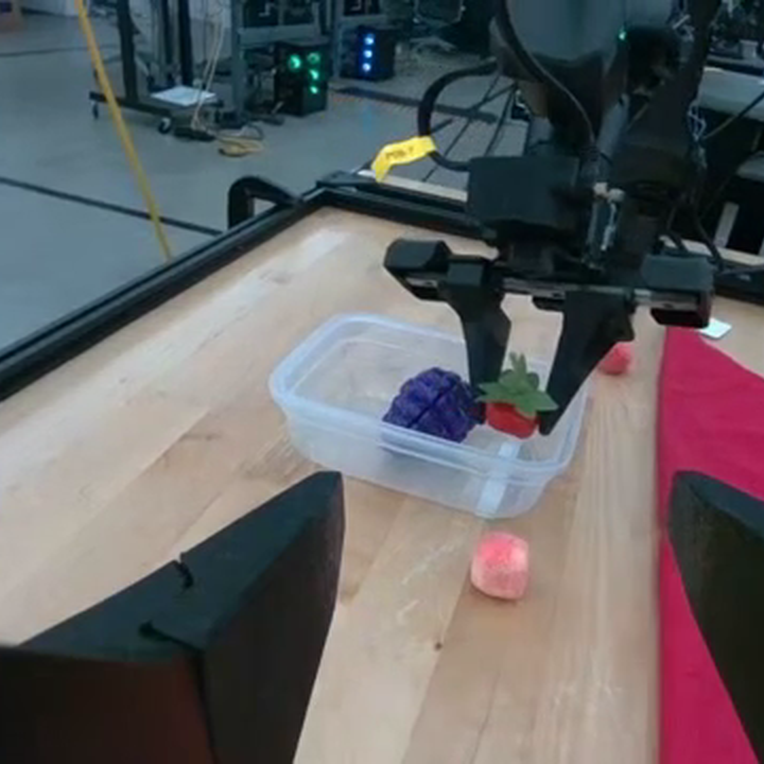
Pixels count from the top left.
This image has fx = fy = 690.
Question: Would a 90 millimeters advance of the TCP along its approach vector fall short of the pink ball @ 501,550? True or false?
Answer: True

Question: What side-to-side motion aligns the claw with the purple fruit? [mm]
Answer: Close to 21 millimeters to the left.

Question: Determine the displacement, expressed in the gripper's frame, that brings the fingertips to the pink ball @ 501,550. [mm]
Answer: Go 14 millimeters to the right, 129 millimeters down and 185 millimeters forward.

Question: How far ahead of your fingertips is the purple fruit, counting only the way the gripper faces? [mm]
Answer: The purple fruit: 273 millimeters.

